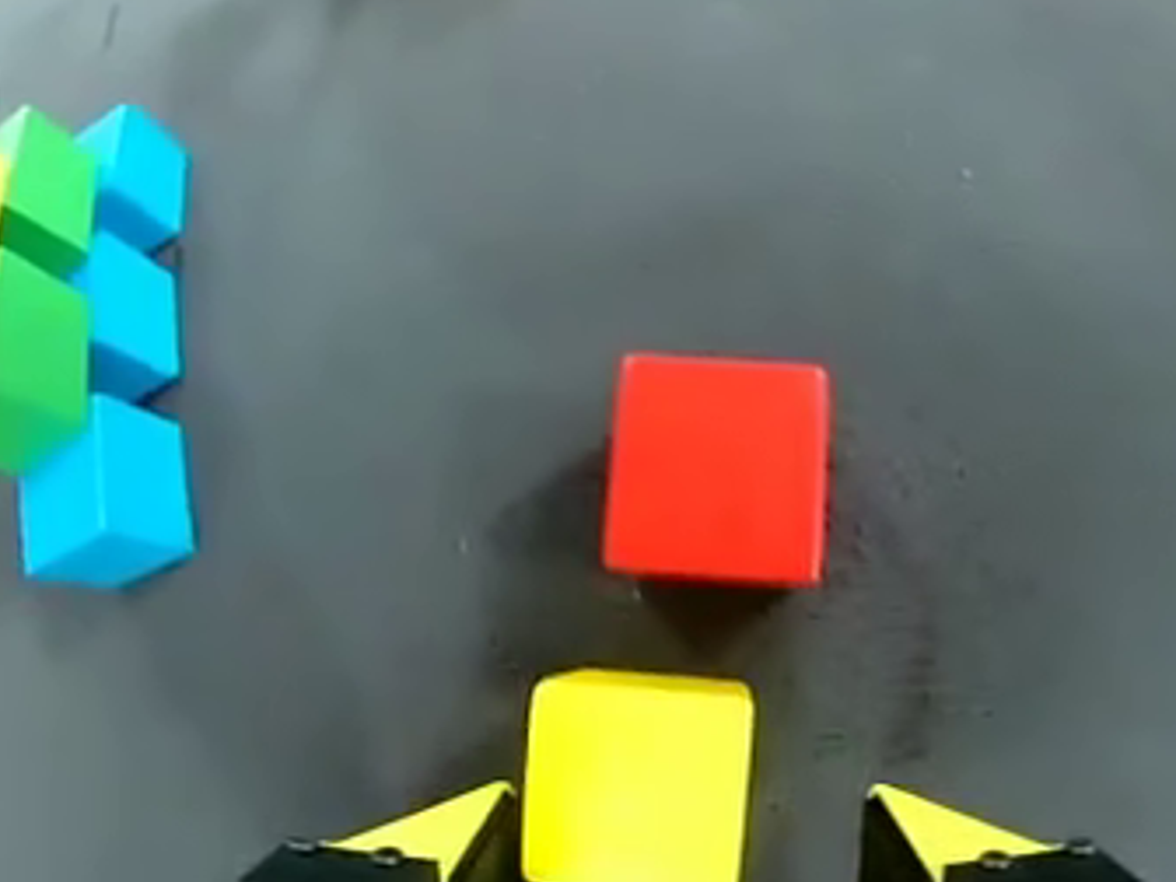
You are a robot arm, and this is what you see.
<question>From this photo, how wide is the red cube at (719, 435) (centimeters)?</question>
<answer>Approximately 2.9cm.</answer>
